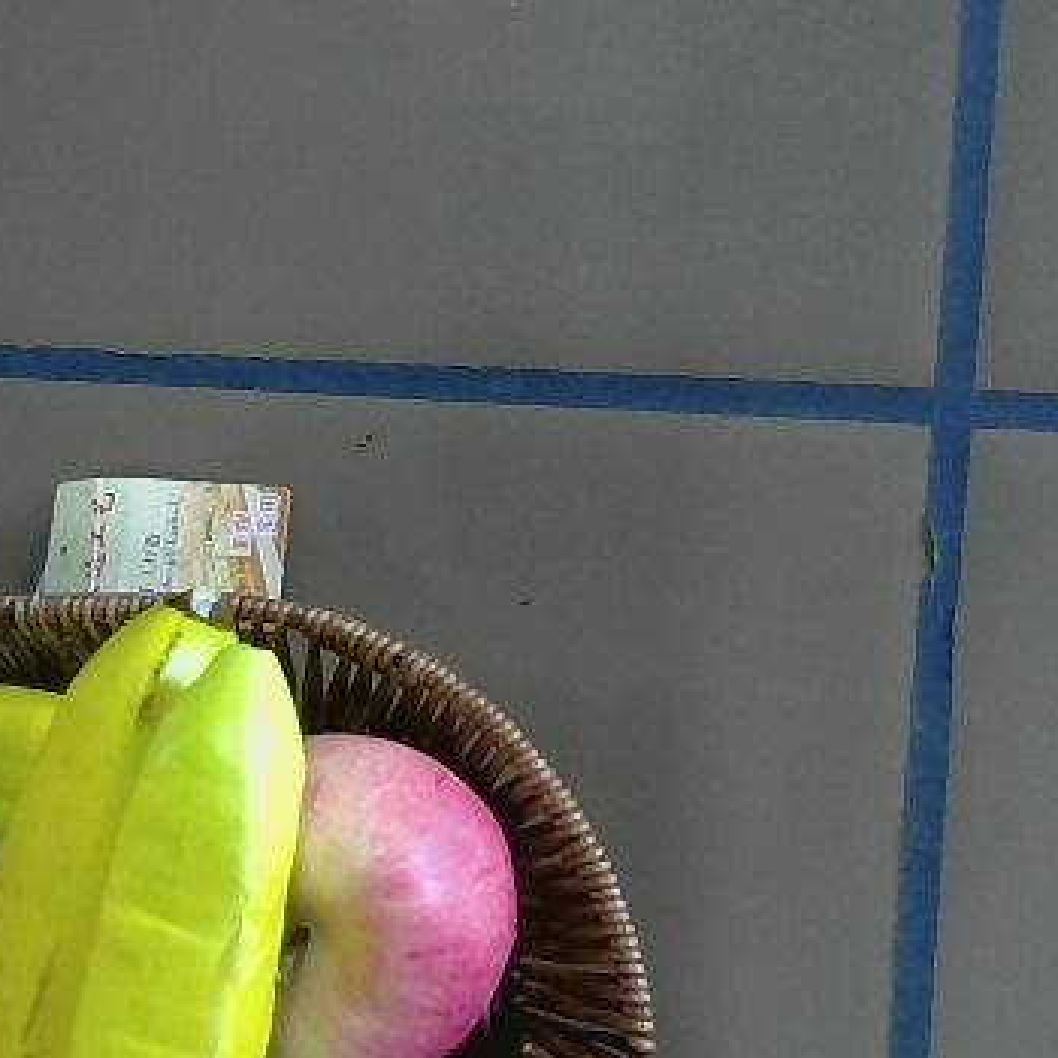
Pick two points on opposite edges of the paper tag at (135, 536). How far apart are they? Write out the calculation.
Physical span ≈ 7.0 cm
Edges: (53, 535), (286, 538)
Span in pixels = √((286 - 53)² + (538 - 535)²) = 233 px
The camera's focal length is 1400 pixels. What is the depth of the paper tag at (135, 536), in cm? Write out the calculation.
Depth = focal length × physical span / span in pixels = 1400 × 7.0 / 233 = 42.1 cm
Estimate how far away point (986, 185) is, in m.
0.372
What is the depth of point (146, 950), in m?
0.279
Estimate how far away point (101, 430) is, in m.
0.413
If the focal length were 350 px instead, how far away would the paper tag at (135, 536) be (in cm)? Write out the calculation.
Depth = focal length × physical span / span in pixels = 350 × 7.0 / 233 = 10.5 cm
